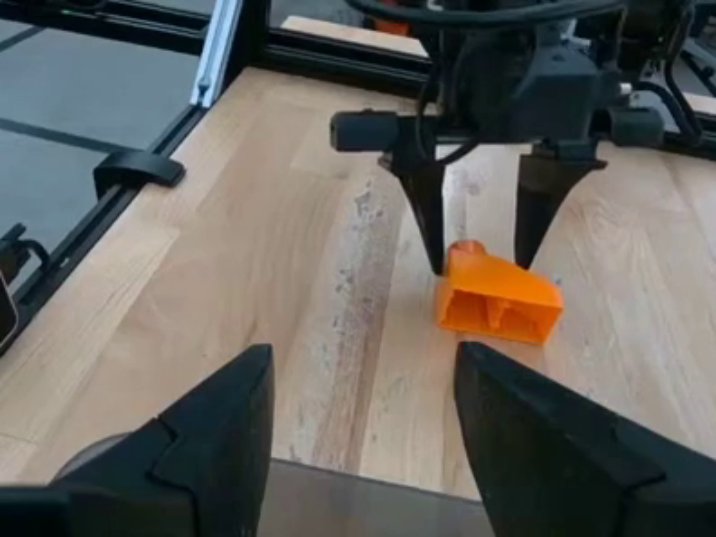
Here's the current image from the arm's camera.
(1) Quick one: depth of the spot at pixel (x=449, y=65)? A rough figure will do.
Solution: 31 cm.
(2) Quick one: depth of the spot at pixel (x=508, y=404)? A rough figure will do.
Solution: 8 cm.
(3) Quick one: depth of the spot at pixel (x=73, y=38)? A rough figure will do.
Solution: 260 cm.
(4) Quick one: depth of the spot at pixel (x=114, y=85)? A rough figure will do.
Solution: 230 cm.
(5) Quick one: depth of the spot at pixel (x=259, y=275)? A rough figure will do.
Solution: 36 cm.
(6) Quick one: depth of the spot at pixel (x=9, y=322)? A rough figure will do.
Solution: 27 cm.
